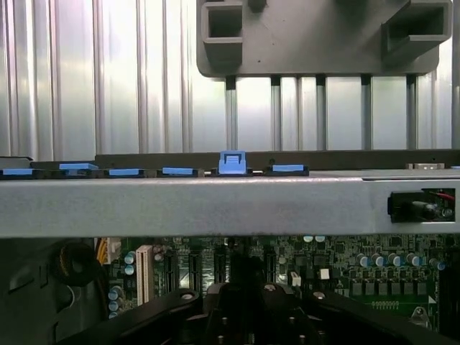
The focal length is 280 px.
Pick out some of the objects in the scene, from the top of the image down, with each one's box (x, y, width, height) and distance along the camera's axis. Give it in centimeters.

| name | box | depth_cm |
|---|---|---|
| blue plastic clip | [218, 151, 29, 24] | 11.7 |
| blue plastic clip | [59, 163, 39, 7] | 10.9 |
| blue plastic clip | [272, 165, 33, 7] | 10.4 |
| blue plastic clip | [162, 167, 31, 8] | 10.5 |
| blue plastic clip | [109, 168, 31, 8] | 10.5 |
| blue plastic clip | [2, 168, 32, 8] | 10.6 |
| green motherboard | [106, 235, 351, 95] | 22.8 |

